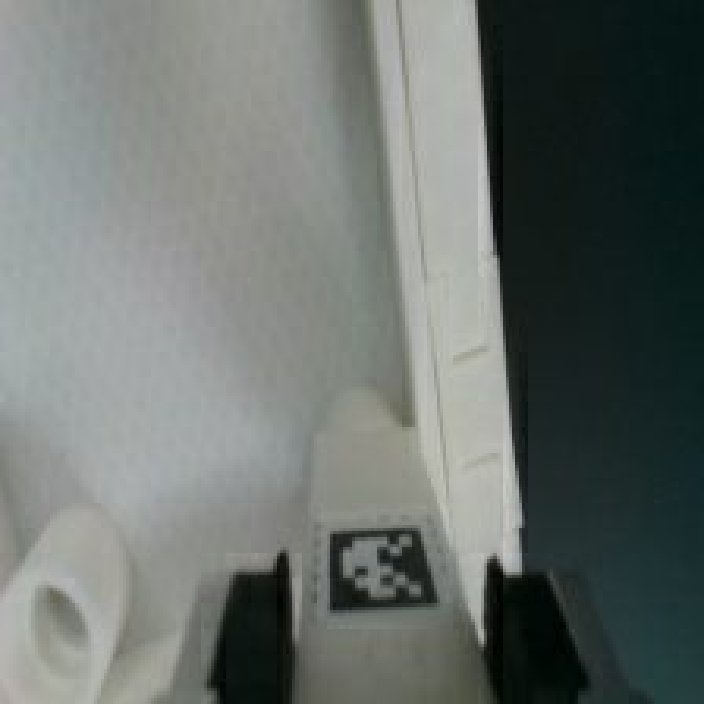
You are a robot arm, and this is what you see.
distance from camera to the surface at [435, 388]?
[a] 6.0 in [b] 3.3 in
a
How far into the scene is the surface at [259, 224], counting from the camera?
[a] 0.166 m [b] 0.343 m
a
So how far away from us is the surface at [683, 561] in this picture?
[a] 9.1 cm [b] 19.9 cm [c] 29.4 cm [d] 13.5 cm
b
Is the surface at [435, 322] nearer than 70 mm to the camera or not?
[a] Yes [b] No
b
